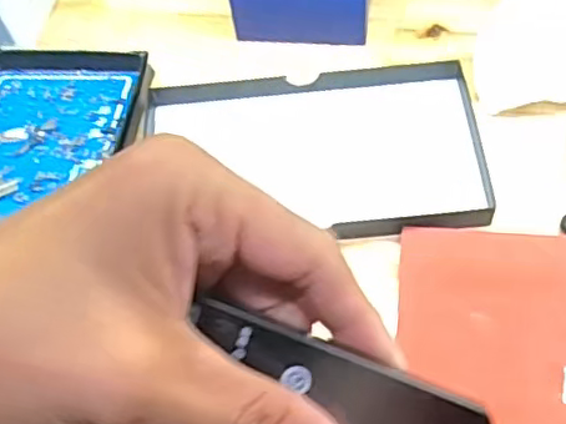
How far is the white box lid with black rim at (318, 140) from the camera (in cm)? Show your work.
Edge pixels: (145, 127), (470, 96)
True span ≈ 17.4 cm
Apparent span = √((470 − 145)² + (127 − 96)²) = 326 px
Focal length ≈ 720 px
Depth = focal length × true span ÷ apparent span = 720 × 17.4 ÷ 326 = 38.4 cm
